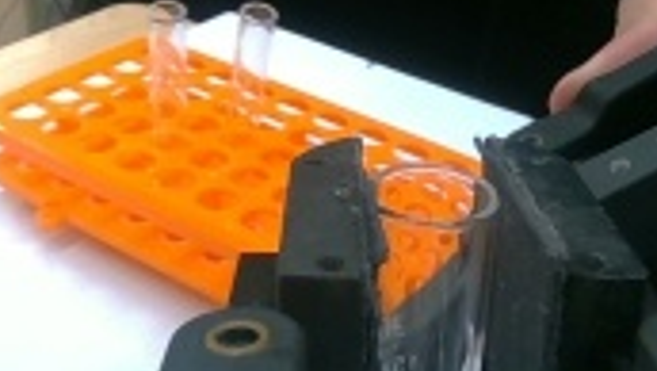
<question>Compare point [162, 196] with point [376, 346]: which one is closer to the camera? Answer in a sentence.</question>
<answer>Point [376, 346] is closer to the camera.</answer>
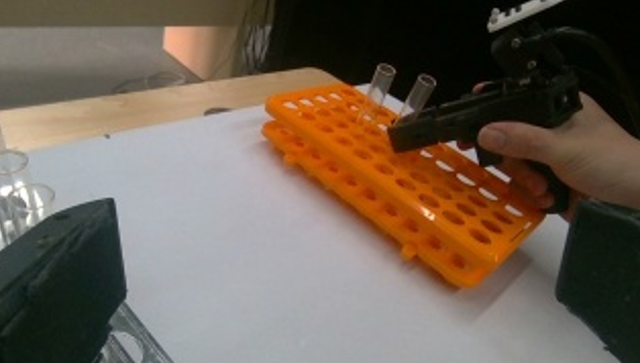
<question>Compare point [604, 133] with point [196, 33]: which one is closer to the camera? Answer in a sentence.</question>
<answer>Point [604, 133] is closer to the camera.</answer>
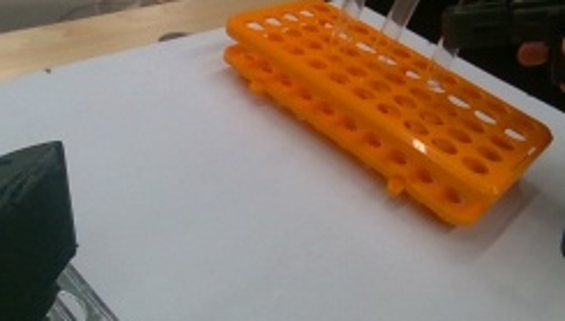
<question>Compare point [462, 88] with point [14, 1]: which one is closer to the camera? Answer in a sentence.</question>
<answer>Point [462, 88] is closer to the camera.</answer>
